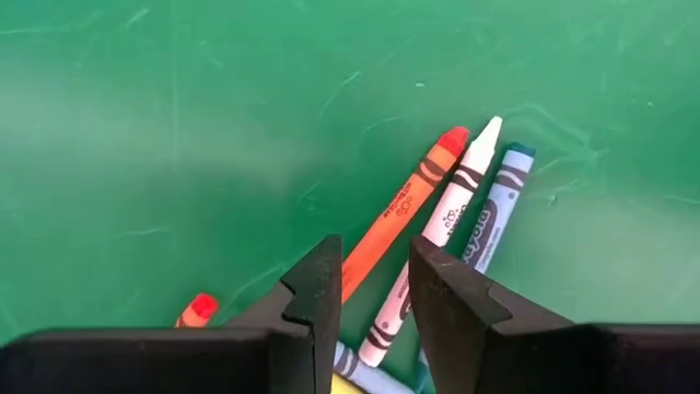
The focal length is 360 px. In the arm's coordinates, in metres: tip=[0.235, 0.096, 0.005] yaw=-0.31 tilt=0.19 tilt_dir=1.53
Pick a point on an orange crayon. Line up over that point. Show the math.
Orange crayon: at (411, 192)
Spot straight below the gripper: (380, 247)
Gap right in the image: about 0.010 m
Gap up in the image: about 0.019 m
Image right, in the arm's axes = (cos(yaw), sin(yaw)) = (cos(-0.31), sin(-0.31)) = (0.952, -0.305)
Image up, in the arm's axes = (-sin(yaw), cos(yaw)) = (0.305, 0.952)
Move = gap right * image right + gap up * image up = 0.010 * (0.952, -0.305) + 0.019 * (0.305, 0.952) = (0.015, 0.015) m
New position = tip + move = (0.235, 0.096) + (0.015, 0.015) = (0.250, 0.111) m
Distance to move = sqrt(0.015^2 + 0.015^2) = 0.021 m
Already lined up (within 0.02 m)? 0.021 >= 0.02, so no
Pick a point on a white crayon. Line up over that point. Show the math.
White crayon: at (453, 208)
Spot straight below the gripper: (380, 247)
Gap right in the image: about 0.024 m
Gap up in the image: about 0.014 m
Image right, in the arm's axes = (cos(yaw), sin(yaw)) = (cos(-0.31), sin(-0.31)) = (0.952, -0.305)
Image up, in the arm's axes = (-sin(yaw), cos(yaw)) = (0.305, 0.952)
Move = gap right * image right + gap up * image up = 0.024 * (0.952, -0.305) + 0.014 * (0.305, 0.952) = (0.027, 0.006) m
New position = tip + move = (0.235, 0.096) + (0.027, 0.006) = (0.262, 0.102) m
Distance to move = sqrt(0.027^2 + 0.006^2) = 0.028 m
Already lined up (within 0.02 m)? 0.028 >= 0.02, so no
